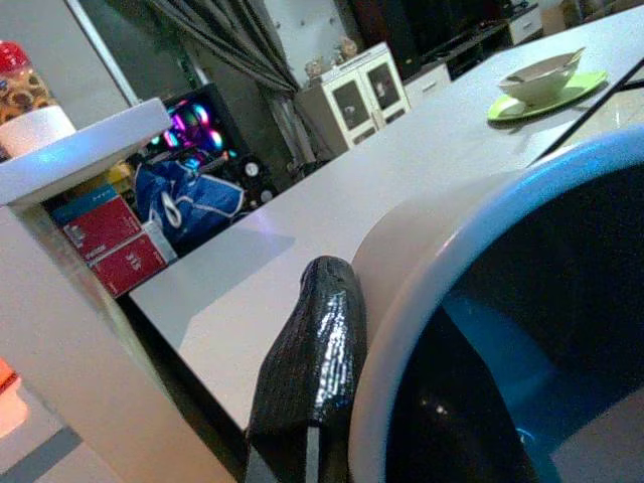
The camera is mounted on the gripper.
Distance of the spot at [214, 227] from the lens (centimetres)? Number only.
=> 107.9
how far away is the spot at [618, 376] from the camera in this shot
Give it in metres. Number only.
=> 0.116
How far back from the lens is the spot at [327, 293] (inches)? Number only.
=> 2.9
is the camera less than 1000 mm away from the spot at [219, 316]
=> yes
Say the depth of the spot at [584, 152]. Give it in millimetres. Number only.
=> 58
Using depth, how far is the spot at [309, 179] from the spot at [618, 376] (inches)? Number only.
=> 37.9
